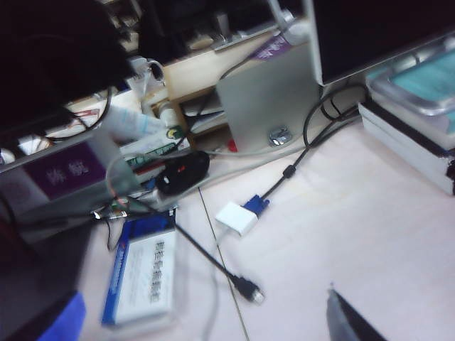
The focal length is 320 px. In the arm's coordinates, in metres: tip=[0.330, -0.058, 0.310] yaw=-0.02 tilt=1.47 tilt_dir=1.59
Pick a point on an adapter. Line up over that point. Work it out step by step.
Adapter: pixel (238, 217)
Spot straight below the gripper: below the image
Offset right in the image ~ -0.070 m
Offset up in the image ~ 0.319 m
Image right, in the arm's axes = (cos(yaw), sin(yaw)) = (cos(-0.02), sin(-0.02)) = (1.000, -0.020)
Image up, in the arm's axes = (-sin(yaw), cos(yaw)) = (0.020, 1.000)
Move = offset right * image right + offset up * image up = -0.070 * (1.000, -0.020) + 0.319 * (0.020, 1.000) = (-0.064, 0.320) m
Target = tip + move = (0.330, -0.058) + (-0.064, 0.320) = (0.266, 0.262) m
Distance to move = sqrt((-0.064)**2 + 0.320**2) = 0.326 m
Already lined up (within 0.02 m)? 0.326 >= 0.02, so no
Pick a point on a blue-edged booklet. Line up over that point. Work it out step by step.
Blue-edged booklet: pixel (143, 273)
Spot straight below the gripper: below the image
Offset right in the image ~ -0.210 m
Offset up in the image ~ 0.236 m
Image right, in the arm's axes = (cos(yaw), sin(yaw)) = (cos(-0.02), sin(-0.02)) = (1.000, -0.020)
Image up, in the arm's axes = (-sin(yaw), cos(yaw)) = (0.020, 1.000)
Move = offset right * image right + offset up * image up = -0.210 * (1.000, -0.020) + 0.236 * (0.020, 1.000) = (-0.205, 0.240) m
Target = tip + move = (0.330, -0.058) + (-0.205, 0.240) = (0.125, 0.182) m
Distance to move = sqrt((-0.205)**2 + 0.240**2) = 0.316 m
Already lined up (within 0.02 m)? 0.316 >= 0.02, so no
